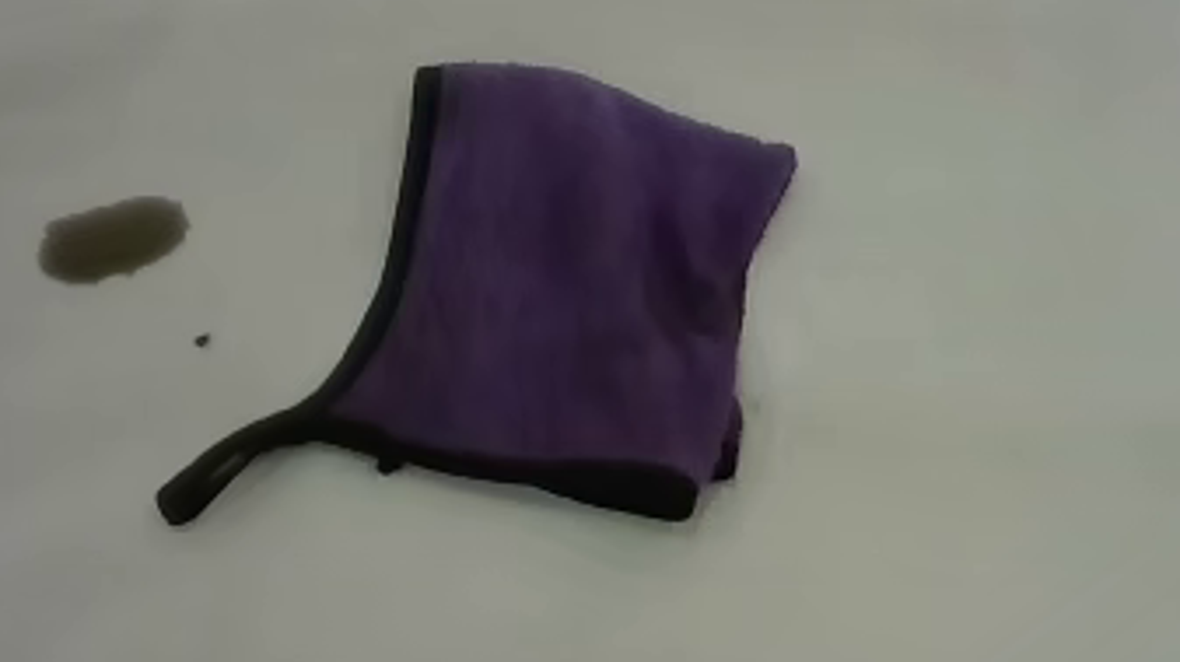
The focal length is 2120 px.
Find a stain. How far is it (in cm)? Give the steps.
Location: (113, 243)
Endpoints: (38, 261), (186, 220)
Apparent size = sqrt((186 - 38)^2 + (261 - 220)^2) = 154 px
True size: about 4.2 cm
Distance from the camera = focal length * true size / apparent size = 2120 * 4.2 / 154 = 57.8 cm
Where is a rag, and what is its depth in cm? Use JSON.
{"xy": [568, 306], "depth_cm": 56.4}
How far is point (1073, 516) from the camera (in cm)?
53.6
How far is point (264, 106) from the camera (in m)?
0.617
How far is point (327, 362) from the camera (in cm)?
57.0
